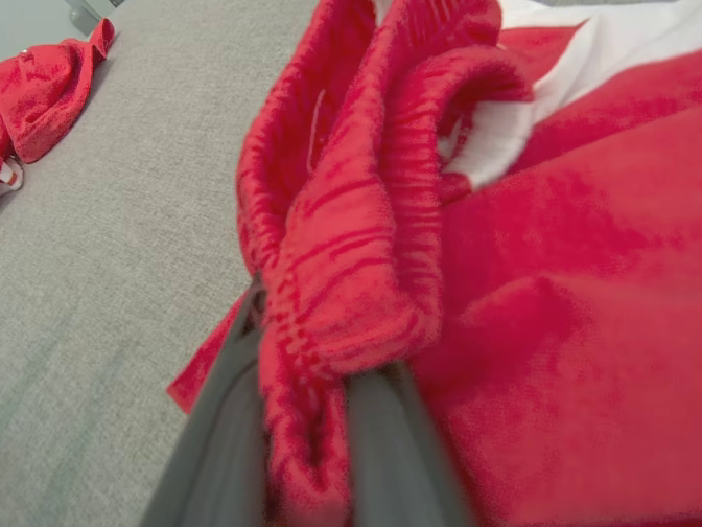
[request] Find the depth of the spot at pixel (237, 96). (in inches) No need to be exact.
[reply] About 10 inches.
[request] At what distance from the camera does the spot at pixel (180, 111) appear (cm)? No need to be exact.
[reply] About 28 centimetres from the camera.
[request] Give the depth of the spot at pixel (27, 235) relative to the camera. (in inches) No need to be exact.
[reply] The spot at pixel (27, 235) sits about 12 inches away.
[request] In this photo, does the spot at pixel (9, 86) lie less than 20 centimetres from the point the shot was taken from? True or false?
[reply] False
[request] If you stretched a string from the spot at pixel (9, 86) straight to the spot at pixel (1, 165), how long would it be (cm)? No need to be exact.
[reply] ~11 centimetres
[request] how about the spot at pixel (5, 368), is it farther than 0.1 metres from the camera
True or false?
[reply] True
